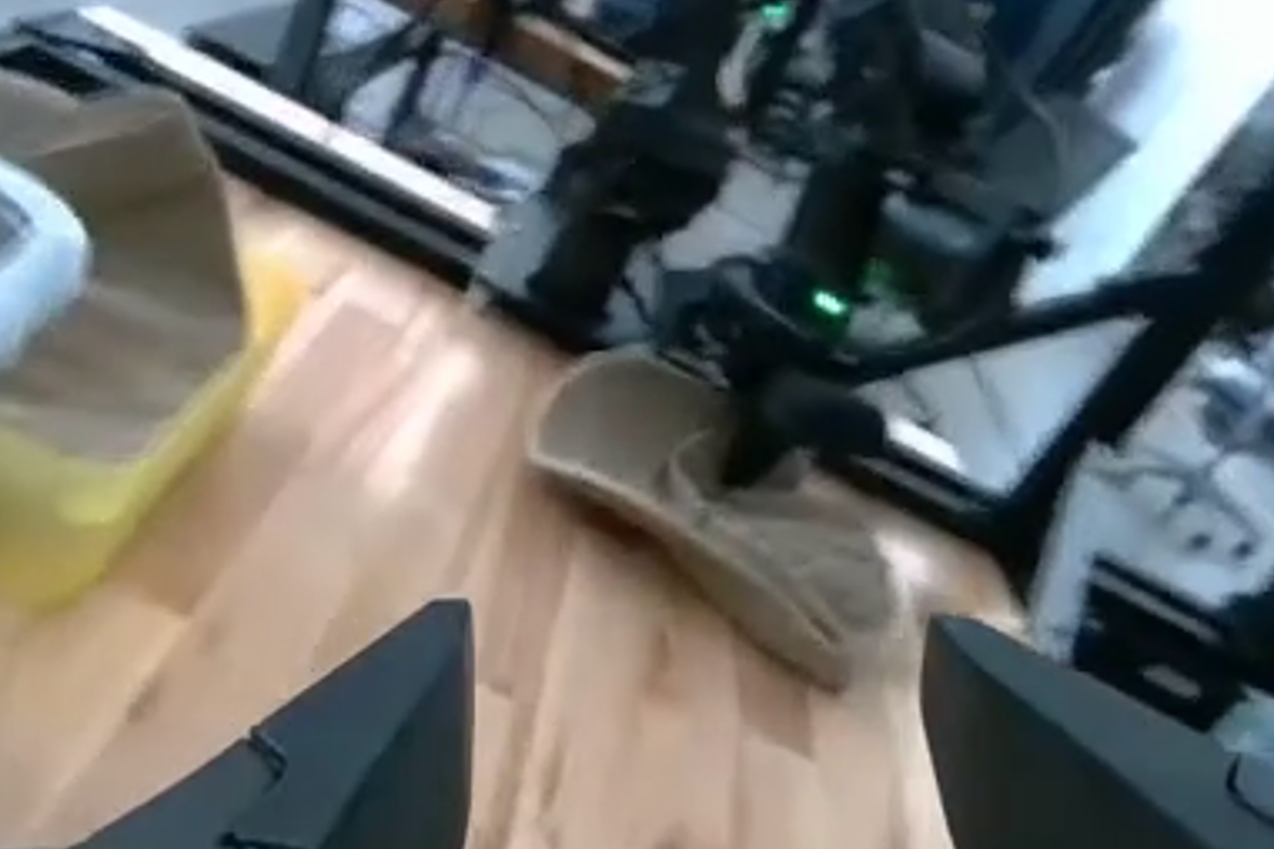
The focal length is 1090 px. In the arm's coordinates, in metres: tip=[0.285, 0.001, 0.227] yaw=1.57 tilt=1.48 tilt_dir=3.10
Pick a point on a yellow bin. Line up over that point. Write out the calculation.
Yellow bin: at (45, 509)
Spot straight below the gripper: below the picture
Offset right in the picture ~ -0.141 m
Offset up in the picture ~ 0.225 m
Picture right, in the arm's axes = (cos(yaw), sin(yaw)) = (cos(1.57), sin(1.57)) = (0.001, 1.000)
Picture up, in the arm's axes = (-sin(yaw), cos(yaw)) = (-1.000, 0.001)
Move = offset right * picture right + offset up * picture up = -0.141 * (0.001, 1.000) + 0.225 * (-1.000, 0.001) = (-0.225, -0.141) m
Goal = tip + move = (0.285, 0.001) + (-0.225, -0.141) = (0.060, -0.140) m
Distance to move = sqrt((-0.225)**2 + (-0.141)**2) = 0.266 m
Lined up already (within 0.02 m)? 0.266 >= 0.02, so no
